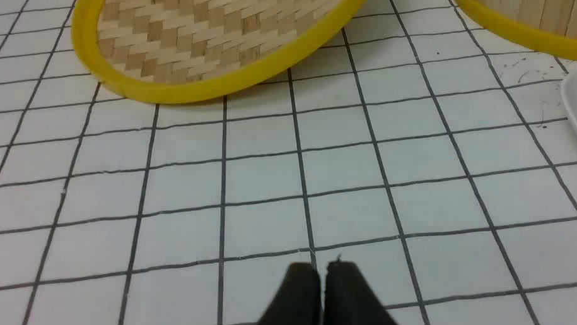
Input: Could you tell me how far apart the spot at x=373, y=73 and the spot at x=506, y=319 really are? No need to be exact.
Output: Roughly 20 cm in a straight line.
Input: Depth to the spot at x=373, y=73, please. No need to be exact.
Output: About 40 cm.
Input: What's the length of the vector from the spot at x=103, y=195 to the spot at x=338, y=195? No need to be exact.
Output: 13 cm or so.
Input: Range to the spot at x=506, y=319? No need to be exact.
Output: Its depth is about 25 cm.
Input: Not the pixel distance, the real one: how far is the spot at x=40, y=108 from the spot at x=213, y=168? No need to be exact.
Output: I'd say 15 cm.
